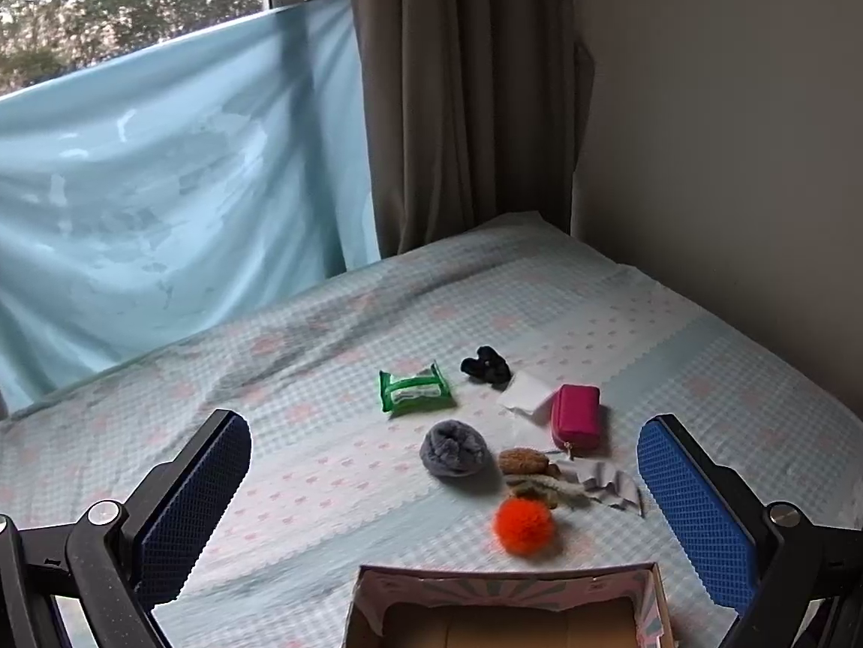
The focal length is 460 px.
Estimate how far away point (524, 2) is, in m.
0.956
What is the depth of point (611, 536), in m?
0.504
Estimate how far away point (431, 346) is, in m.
0.830
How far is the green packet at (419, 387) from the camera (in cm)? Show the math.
Physical size ≈ 10.8 cm
Endpoints: (379, 394), (447, 383)
Size in pixels = √((447 - 379)² + (394 - 383)²) = 69 px
Depth = focal length × physical size / size in pixels = 460 × 10.8 / 69 = 72.0 cm
